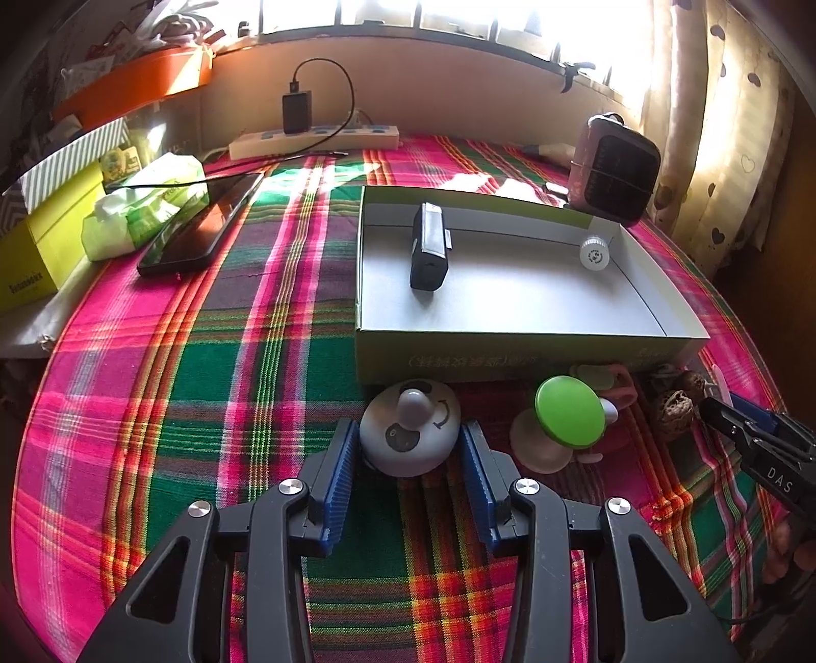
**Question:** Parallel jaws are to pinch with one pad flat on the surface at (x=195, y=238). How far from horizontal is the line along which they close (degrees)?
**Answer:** 88

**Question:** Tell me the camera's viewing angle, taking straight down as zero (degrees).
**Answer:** 42

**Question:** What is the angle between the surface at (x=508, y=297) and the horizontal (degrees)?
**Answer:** 0

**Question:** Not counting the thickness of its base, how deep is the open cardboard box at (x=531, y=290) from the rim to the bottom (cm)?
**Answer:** 4

